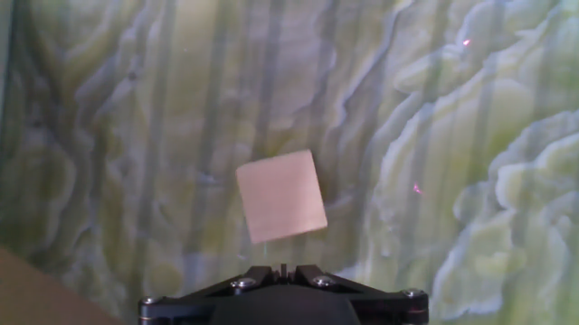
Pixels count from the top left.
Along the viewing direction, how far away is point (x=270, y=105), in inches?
12.0

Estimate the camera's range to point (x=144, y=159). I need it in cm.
31.1

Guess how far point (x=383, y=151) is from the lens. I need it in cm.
30.4

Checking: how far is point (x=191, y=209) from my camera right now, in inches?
12.3

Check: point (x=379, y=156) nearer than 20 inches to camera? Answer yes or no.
yes

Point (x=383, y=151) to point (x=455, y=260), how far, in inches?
3.8

